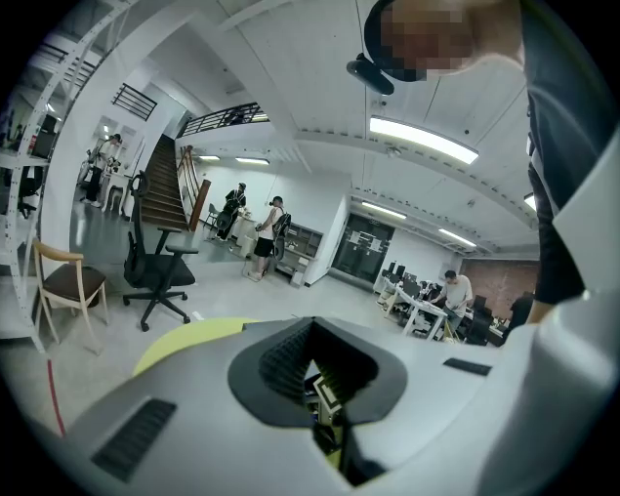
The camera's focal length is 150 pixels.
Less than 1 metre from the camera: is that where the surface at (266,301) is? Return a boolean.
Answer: false
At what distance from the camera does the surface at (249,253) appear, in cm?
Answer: 268.1 centimetres
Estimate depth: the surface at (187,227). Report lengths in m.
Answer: 2.694 metres
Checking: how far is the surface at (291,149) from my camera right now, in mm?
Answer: 2788 millimetres
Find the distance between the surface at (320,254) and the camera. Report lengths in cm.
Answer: 315.6 centimetres
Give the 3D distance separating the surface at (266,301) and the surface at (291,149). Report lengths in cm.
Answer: 297.6 centimetres
